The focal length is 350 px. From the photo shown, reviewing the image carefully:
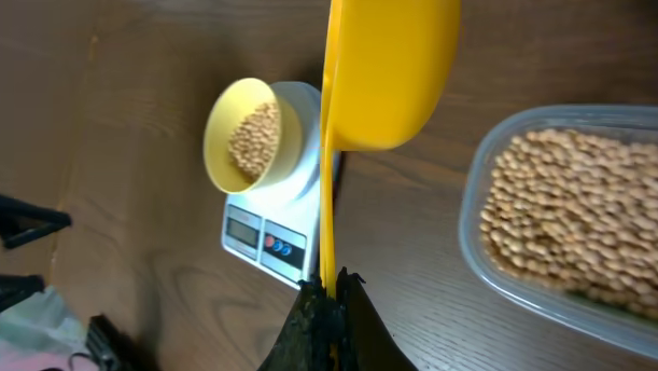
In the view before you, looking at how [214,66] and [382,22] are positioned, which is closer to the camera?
[382,22]

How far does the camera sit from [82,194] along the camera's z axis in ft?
2.72

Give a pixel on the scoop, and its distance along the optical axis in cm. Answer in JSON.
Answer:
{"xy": [389, 66], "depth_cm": 9.2}

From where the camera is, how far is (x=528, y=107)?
0.28 meters

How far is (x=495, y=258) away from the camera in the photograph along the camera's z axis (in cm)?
22.3

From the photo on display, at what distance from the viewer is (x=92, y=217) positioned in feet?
2.55

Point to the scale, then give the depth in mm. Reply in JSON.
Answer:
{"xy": [262, 238], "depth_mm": 410}

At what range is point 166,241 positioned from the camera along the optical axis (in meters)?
0.57

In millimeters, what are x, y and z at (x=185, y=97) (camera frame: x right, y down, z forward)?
(-243, -149, 585)

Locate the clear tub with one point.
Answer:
(486, 265)

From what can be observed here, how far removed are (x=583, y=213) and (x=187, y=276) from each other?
1.640 ft

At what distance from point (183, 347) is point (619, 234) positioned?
0.54m

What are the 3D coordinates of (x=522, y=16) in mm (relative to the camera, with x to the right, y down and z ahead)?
(157, -137, 284)

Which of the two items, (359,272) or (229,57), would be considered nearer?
(359,272)

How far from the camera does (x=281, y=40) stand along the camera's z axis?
1.494 feet

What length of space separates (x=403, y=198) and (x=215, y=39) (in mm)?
413

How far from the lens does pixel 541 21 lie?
27.6 cm

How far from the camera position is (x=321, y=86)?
1.328 feet

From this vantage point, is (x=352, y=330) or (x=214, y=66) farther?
(x=214, y=66)

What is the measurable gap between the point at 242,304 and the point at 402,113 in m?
0.41
